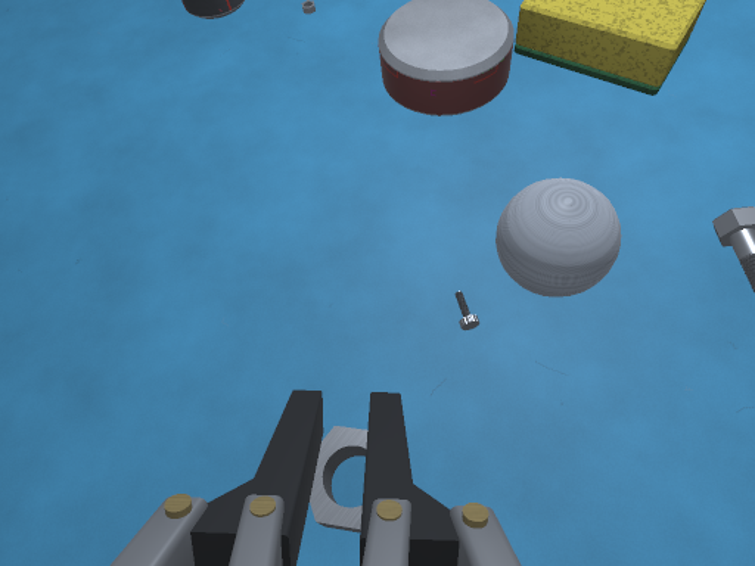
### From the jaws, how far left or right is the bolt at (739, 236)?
18.3 centimetres right, more or less.

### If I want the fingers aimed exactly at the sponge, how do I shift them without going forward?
The offset is 14.1 centimetres right and 10.7 centimetres up.

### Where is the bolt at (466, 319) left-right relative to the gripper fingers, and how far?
Should be 4.8 centimetres right.

